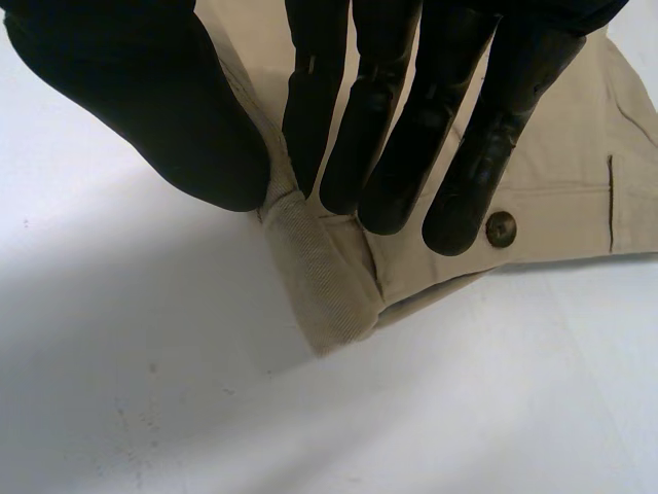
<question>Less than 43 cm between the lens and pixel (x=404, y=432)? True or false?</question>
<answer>True</answer>
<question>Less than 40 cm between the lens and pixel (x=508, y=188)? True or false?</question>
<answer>True</answer>
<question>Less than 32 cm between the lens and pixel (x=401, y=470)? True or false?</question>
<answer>True</answer>
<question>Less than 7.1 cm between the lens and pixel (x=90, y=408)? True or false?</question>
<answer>False</answer>
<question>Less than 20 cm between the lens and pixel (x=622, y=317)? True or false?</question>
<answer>False</answer>
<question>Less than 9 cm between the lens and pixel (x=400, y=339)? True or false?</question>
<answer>False</answer>
